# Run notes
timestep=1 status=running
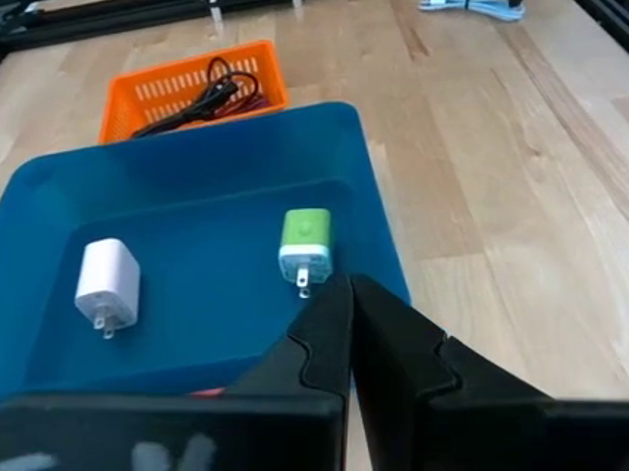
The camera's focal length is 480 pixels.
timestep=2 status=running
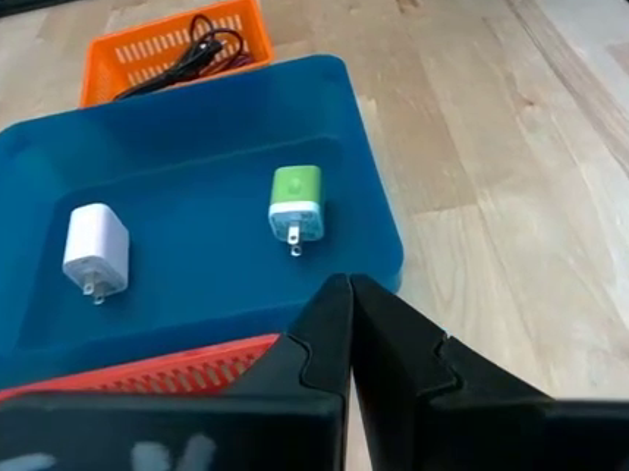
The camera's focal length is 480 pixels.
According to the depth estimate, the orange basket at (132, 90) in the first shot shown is 17.7 inches from the camera.
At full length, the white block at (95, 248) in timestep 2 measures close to 2.5 inches.
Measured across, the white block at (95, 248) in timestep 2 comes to 1.6 inches.
